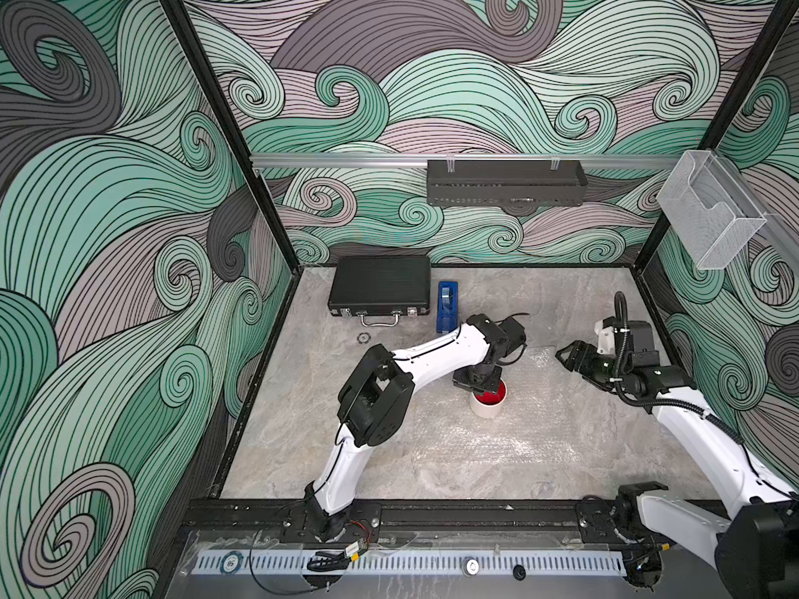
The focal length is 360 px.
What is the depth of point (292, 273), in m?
1.272
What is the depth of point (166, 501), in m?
0.717
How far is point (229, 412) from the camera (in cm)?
92.0
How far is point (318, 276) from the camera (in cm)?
121.1
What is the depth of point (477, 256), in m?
1.257
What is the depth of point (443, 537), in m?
0.734
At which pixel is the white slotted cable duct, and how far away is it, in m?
(365, 563), 0.708 m
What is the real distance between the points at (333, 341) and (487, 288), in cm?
50.1
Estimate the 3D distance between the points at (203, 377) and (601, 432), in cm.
94.1
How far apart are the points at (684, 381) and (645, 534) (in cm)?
33.4
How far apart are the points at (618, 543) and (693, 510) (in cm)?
24.1
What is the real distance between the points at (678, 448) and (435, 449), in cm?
56.9
